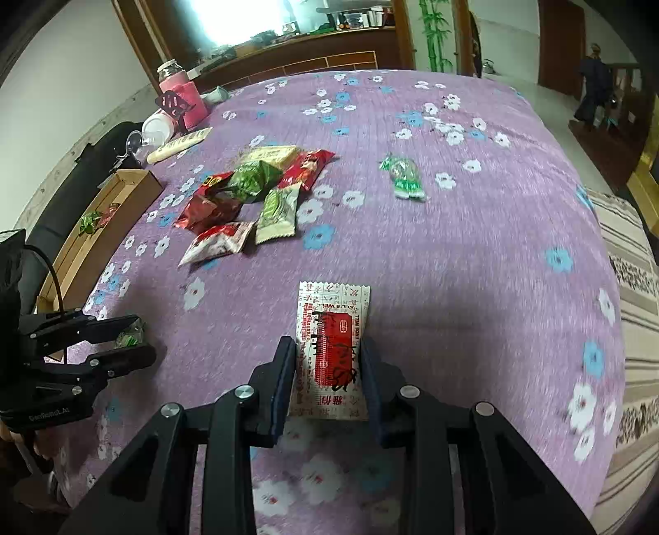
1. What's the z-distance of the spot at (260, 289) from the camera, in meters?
0.164 meters
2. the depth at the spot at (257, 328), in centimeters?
14.9 centimeters
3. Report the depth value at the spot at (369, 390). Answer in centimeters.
8.9 centimeters
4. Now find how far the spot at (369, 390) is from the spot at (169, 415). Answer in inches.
2.9 inches
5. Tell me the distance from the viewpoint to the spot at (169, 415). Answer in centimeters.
6.0 centimeters
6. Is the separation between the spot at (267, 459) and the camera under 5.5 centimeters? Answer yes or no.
No
